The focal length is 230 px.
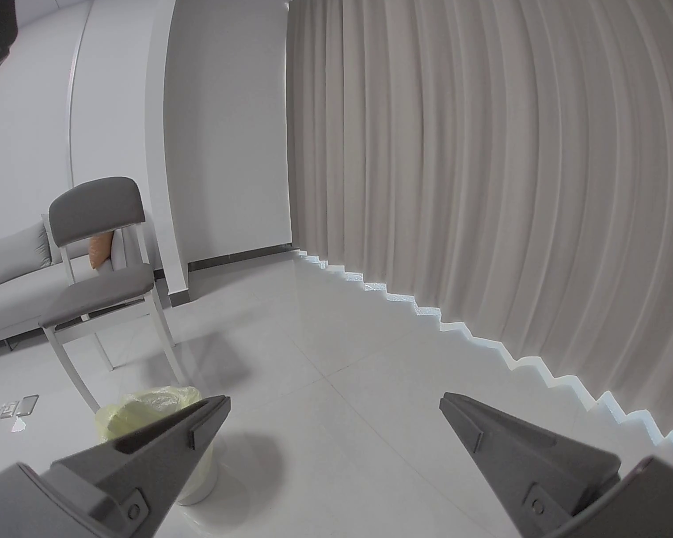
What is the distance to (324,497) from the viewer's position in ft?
1.299

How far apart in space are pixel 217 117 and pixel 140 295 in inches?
77.32

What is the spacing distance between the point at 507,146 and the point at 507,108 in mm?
163

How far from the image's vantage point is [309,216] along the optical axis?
6.807ft

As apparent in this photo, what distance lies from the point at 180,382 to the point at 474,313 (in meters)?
1.282

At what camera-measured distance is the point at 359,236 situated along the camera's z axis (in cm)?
164.7

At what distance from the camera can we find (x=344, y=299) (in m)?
1.425

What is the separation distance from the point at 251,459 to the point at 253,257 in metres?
2.031

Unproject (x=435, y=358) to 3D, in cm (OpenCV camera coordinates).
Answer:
(41.9, 37.3, 88.4)

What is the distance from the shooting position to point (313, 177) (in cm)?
190.7

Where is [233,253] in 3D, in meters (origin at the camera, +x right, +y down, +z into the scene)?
(-1.020, -0.165, 2.172)

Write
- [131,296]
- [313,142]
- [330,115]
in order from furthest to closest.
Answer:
[313,142] → [330,115] → [131,296]

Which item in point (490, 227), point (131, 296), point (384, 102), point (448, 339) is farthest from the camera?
point (384, 102)

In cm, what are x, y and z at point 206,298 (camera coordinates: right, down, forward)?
(-89.7, 19.6, 143.7)

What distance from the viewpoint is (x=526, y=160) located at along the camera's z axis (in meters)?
0.665

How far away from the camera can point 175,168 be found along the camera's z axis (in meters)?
1.654

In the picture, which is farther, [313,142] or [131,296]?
[313,142]

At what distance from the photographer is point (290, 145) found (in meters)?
2.135

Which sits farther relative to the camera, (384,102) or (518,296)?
(384,102)

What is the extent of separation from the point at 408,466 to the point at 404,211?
115.4 centimetres

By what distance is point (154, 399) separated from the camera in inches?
16.00

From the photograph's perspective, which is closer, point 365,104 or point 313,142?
point 365,104

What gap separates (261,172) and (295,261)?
94.4cm
